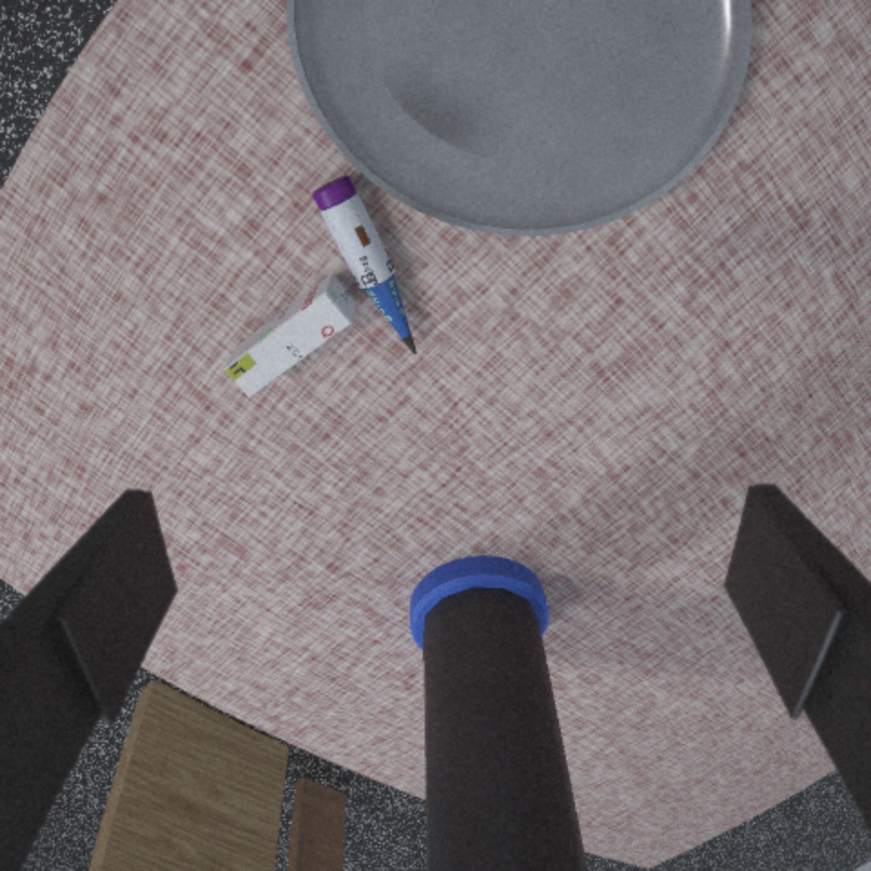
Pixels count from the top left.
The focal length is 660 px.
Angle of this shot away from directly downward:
31°
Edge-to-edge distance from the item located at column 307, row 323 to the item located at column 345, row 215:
9 millimetres
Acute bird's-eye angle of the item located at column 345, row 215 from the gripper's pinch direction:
67°
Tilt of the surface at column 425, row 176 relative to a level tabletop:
21°
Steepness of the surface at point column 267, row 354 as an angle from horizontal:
0°
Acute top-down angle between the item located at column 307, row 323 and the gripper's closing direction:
34°
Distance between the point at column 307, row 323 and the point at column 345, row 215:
52 millimetres
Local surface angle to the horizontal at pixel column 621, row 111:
0°
